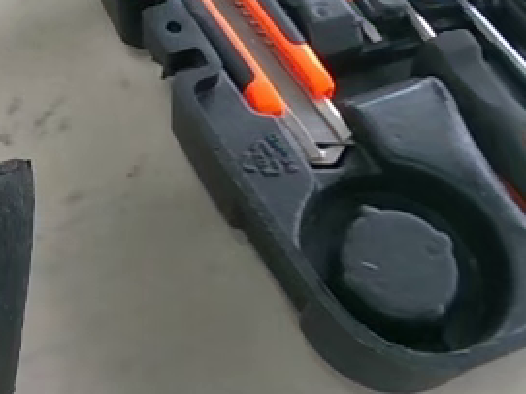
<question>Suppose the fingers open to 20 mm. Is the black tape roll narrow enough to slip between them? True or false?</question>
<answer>False</answer>
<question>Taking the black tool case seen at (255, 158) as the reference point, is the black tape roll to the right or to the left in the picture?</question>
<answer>Right</answer>
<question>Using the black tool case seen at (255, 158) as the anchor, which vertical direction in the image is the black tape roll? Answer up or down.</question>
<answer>Down</answer>
